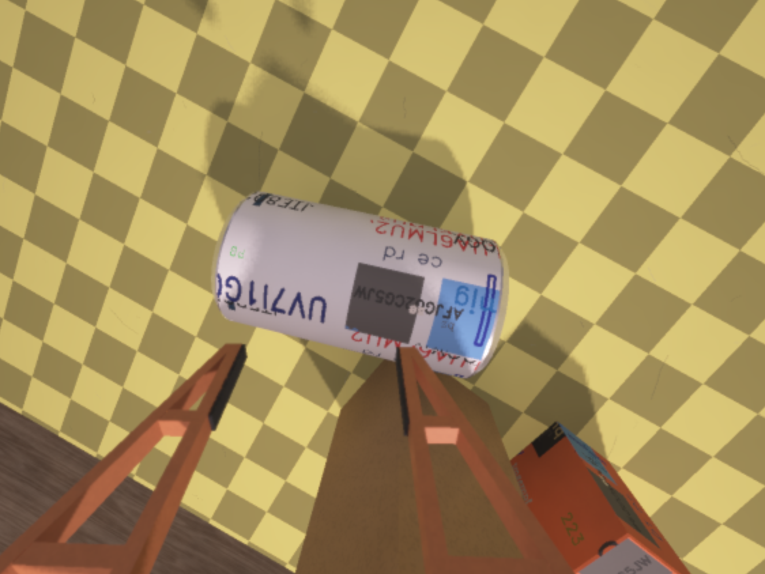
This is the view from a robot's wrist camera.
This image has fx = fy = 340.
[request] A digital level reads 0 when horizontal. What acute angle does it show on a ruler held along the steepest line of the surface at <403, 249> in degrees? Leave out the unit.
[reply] 48
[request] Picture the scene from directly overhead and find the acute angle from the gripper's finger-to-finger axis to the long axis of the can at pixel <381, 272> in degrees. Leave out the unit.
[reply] 10
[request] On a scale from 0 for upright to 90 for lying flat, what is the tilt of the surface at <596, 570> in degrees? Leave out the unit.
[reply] 90
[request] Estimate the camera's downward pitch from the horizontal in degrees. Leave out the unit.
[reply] 72
